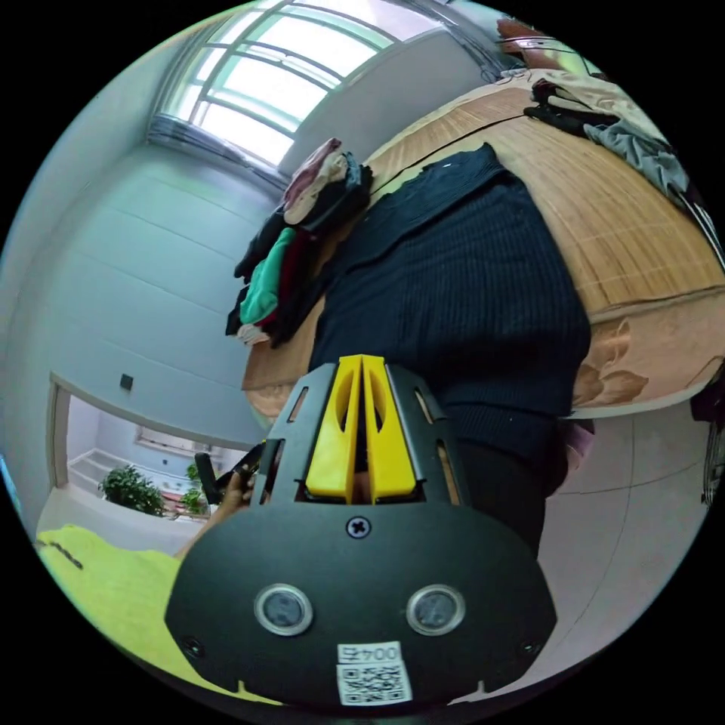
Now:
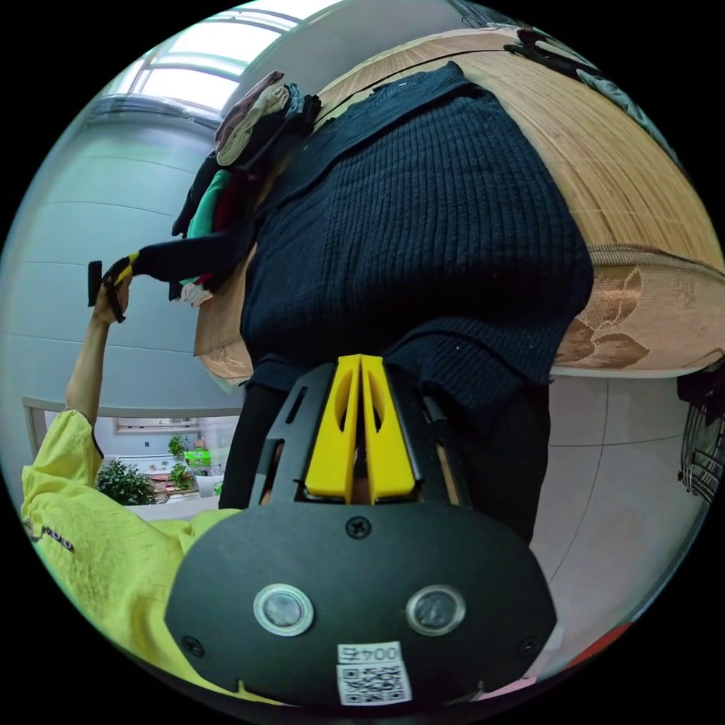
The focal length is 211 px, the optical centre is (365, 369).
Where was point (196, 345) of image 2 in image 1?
[245, 381]
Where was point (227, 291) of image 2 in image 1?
[290, 336]
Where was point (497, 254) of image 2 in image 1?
[528, 326]
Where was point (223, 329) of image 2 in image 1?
[281, 370]
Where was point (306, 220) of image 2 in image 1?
[377, 287]
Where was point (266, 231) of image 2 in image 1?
[335, 290]
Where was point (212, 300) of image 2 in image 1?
[268, 342]
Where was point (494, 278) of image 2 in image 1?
[526, 343]
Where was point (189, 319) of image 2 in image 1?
[237, 355]
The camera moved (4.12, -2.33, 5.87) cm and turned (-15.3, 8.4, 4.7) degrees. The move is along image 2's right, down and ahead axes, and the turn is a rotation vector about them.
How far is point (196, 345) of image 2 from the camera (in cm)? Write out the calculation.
In image 1: (245, 381)
Lens distortion: too large to triangulate
Depth: about 76.7 cm
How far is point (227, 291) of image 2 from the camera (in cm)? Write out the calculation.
In image 1: (290, 336)
Lens distortion: too large to triangulate
Depth: about 53.4 cm
